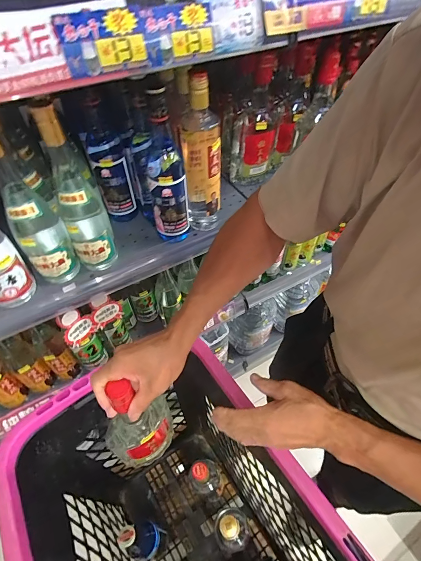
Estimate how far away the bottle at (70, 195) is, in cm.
47.5
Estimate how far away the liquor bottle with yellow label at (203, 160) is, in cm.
53.9
